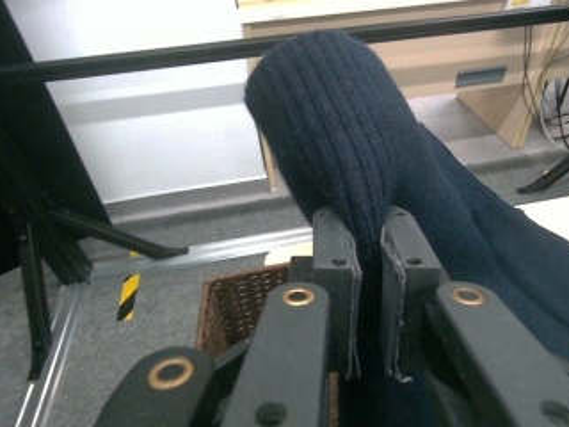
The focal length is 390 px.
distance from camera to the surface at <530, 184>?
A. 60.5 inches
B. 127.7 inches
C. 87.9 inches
A. 60.5 inches
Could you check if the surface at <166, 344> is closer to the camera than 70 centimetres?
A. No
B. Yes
A. No
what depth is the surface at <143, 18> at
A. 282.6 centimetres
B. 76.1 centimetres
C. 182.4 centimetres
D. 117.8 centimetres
D. 117.8 centimetres
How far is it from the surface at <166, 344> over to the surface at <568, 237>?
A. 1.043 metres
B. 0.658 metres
A. 1.043 metres
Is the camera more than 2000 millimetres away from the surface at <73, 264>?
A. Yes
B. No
B. No
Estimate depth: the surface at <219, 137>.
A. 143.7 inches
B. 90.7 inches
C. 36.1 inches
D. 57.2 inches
D. 57.2 inches
